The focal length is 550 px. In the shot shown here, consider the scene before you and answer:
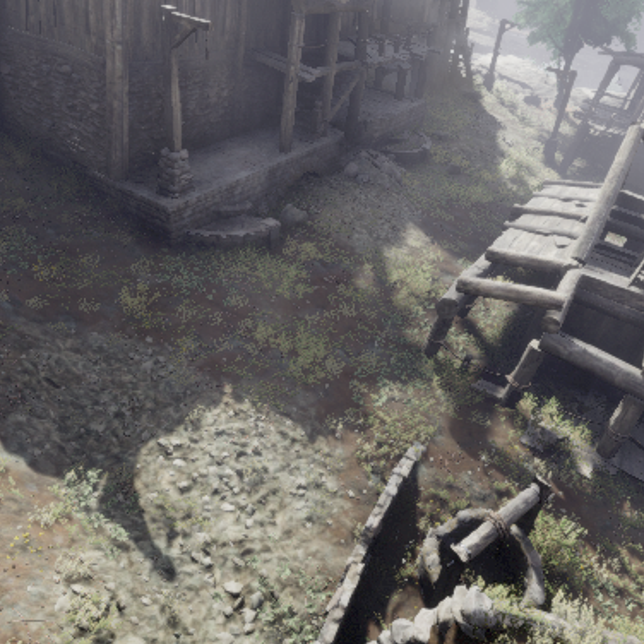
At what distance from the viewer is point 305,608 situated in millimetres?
9258

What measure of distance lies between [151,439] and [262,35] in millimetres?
13953

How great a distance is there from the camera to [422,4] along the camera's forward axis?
85.5 ft

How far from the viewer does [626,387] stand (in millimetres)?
11712

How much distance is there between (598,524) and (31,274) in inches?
517

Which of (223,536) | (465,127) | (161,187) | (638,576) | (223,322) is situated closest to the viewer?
(223,536)

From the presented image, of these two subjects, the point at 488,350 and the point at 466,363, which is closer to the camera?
the point at 466,363

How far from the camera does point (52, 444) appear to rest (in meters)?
9.96

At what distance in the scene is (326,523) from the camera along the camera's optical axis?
10463 millimetres

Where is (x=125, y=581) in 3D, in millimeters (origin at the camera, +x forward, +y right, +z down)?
(8487, -2698, 3527)

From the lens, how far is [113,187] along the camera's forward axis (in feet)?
50.0

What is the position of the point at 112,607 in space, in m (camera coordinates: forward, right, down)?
(7.94, -2.68, 3.60)

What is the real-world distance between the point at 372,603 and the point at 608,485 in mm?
6013

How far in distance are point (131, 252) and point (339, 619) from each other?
1002 cm

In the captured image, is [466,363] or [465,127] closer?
[466,363]

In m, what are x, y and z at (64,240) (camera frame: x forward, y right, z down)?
(14.04, -6.44, -2.12)

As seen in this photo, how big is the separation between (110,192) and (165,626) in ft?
36.9

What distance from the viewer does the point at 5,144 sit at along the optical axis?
52.3 ft

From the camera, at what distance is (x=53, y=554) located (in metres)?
8.19

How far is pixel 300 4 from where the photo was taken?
616 inches

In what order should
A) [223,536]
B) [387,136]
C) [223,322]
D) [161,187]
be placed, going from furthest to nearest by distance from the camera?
1. [387,136]
2. [161,187]
3. [223,322]
4. [223,536]

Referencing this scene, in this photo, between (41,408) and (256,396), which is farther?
(256,396)

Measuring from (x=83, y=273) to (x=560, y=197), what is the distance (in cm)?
1584
